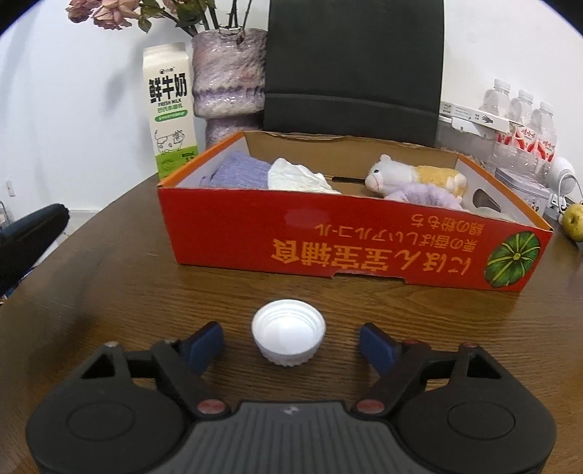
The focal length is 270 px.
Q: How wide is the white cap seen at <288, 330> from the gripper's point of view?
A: roughly 4.1 cm
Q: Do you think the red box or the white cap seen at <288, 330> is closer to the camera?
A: The white cap is the nearer one.
